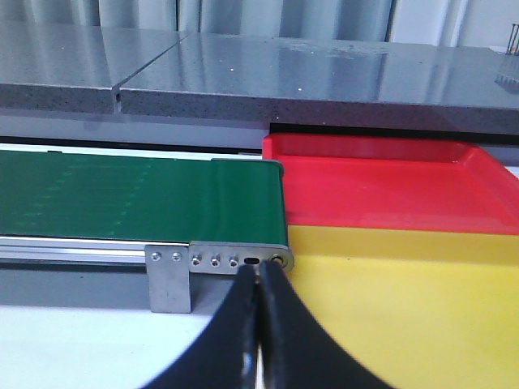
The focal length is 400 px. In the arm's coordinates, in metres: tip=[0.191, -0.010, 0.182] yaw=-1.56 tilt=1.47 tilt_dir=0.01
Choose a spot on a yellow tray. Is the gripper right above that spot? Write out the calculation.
Yellow tray: at (405, 300)
Where the gripper would land: below the picture
Offset right in the picture ≈ 0.128 m
Offset up in the picture ≈ 0.184 m
Picture right, in the arm's axes = (cos(yaw), sin(yaw)) = (cos(-1.56), sin(-1.56)) = (0.011, -1.000)
Picture up, in the arm's axes = (-sin(yaw), cos(yaw)) = (1.000, 0.011)
Move = offset right × picture right + offset up × picture up = 0.128 × (0.011, -1.000) + 0.184 × (1.000, 0.011) = (0.185, -0.126) m
New position = tip + move = (0.191, -0.010) + (0.185, -0.126) = (0.376, -0.136) m
Length of the move = √(0.185² + (-0.126)²) = 0.224 m
Lined up (within 0.02 m)? 0.224 ≥ 0.02, so no
